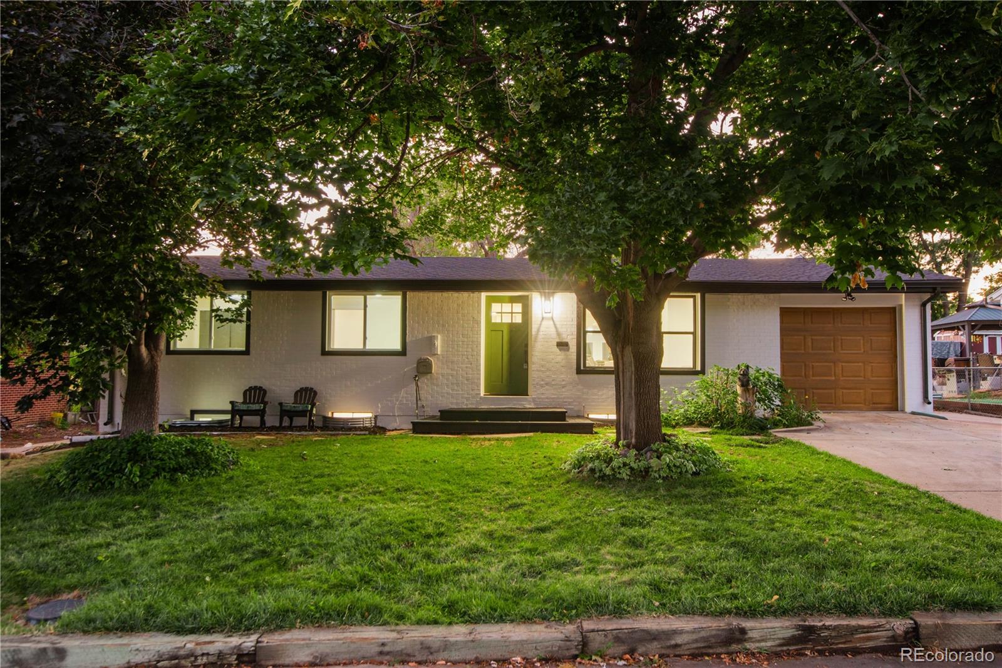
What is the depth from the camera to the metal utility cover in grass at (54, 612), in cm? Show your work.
Edges: (25, 616), (83, 604)
Real size parallel to the image plane ~ 36.9 cm
Size in pixels = sqrt((83 - 25)**2 + (616 - 604)**2) = 59 px
Focal length ~ 550 px
Depth = focal length * real size / size in pixels = 550 * 36.9 / 59 = 344.0 cm
